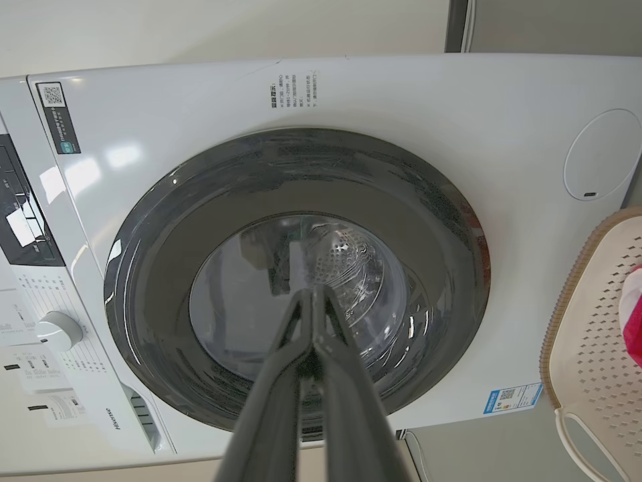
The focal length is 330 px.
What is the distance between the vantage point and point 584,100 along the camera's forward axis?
36.5 centimetres

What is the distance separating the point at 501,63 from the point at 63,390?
0.795m

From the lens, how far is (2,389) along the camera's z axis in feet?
1.752

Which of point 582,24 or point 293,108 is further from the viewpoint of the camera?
point 582,24

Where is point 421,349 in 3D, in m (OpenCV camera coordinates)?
(0.146, 0.159, 0.487)

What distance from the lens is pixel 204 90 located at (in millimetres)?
323

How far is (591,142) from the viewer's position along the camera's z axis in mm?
388

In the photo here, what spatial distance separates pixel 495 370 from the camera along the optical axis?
56.3 cm

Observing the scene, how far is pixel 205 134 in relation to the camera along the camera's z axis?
1.119ft

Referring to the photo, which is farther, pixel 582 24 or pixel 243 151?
pixel 582 24

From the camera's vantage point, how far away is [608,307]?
1.323 feet

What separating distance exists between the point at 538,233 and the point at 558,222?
0.028 m

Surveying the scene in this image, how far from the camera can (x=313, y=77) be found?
328 mm

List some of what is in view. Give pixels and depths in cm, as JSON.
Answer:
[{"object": "basket", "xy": [591, 361], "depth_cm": 43.1}]

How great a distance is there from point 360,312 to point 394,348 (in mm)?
74

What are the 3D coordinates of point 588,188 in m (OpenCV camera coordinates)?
(0.335, -0.066, 0.416)

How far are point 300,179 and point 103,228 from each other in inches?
9.67

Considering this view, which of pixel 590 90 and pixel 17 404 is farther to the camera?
pixel 17 404
